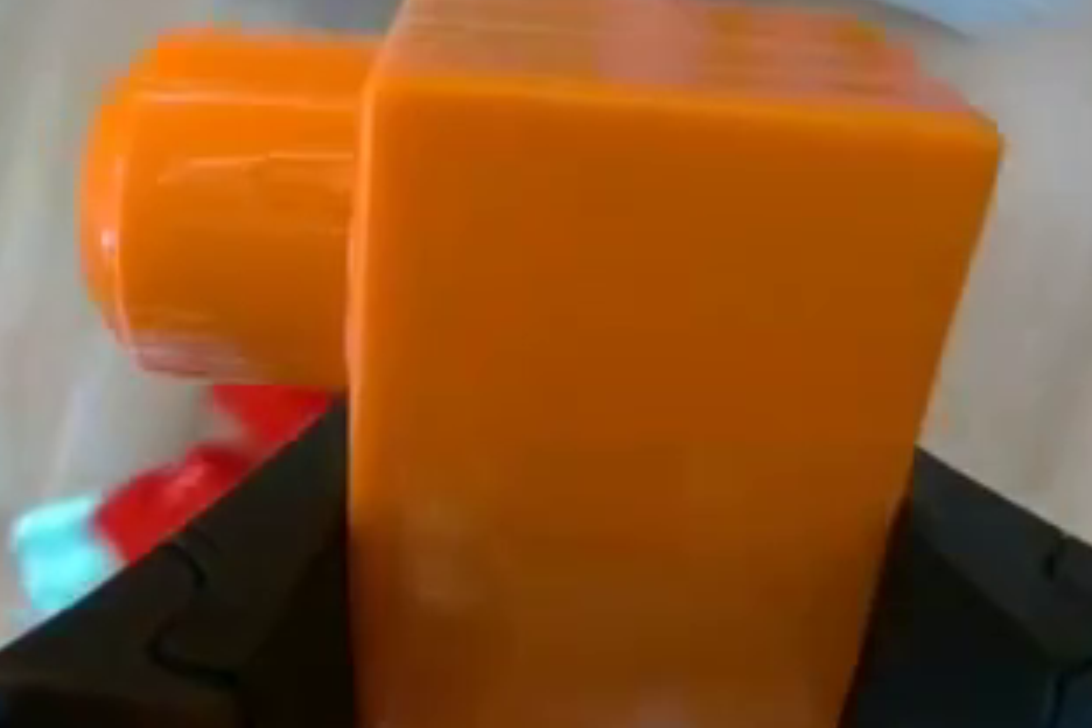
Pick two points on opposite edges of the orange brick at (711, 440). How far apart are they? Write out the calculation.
Actual size ≈ 3.7 cm
Opposite edges: (351, 412), (913, 456)
Size in the image = sqrt((913 - 351)^2 + (456 - 412)^2) = 564 px
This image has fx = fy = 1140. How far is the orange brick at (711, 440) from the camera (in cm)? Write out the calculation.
Distance = focal length * actual size / size in the image = 1140 * 3.7 / 564 = 7.5 cm
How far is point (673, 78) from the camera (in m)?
0.07
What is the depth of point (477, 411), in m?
0.07
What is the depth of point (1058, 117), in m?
0.26
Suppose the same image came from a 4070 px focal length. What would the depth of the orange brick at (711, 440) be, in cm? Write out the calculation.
Distance = focal length * actual size / size in the image = 4070 * 3.7 / 564 = 26.7 cm
